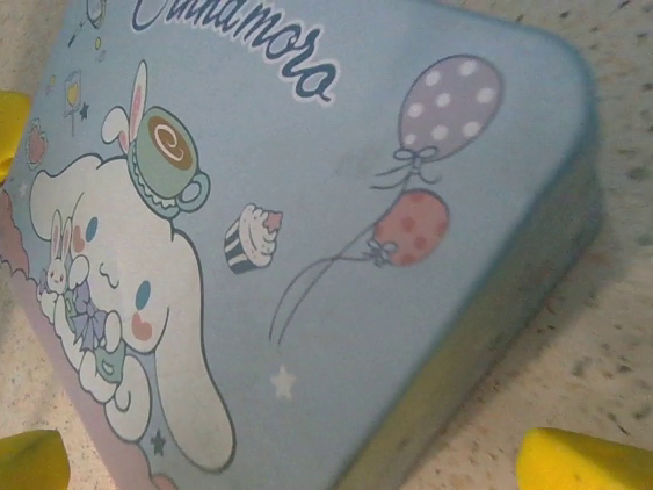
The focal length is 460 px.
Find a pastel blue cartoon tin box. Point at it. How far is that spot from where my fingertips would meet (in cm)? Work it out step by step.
Where the fingertips would meet: pixel (290, 452), depth ≈ 9.3 cm
Pastel blue cartoon tin box: pixel (285, 217), depth ≈ 8.9 cm
Ahead = object depth - fingertip depth = 8.9 - 9.3 = -0.4 cm
Right of the fingertips ≈ -0.1 cm
Down from the fingertips ≈ -4.7 cm
Total distance = sqrt(ahead^2 + right^2 + down^2) = sqrt((-0.4)^2 + (-0.1)^2 + (-4.7)^2) = 4.7 cm
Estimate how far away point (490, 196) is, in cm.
6.6
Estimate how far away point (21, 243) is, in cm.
16.4
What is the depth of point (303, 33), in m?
0.091
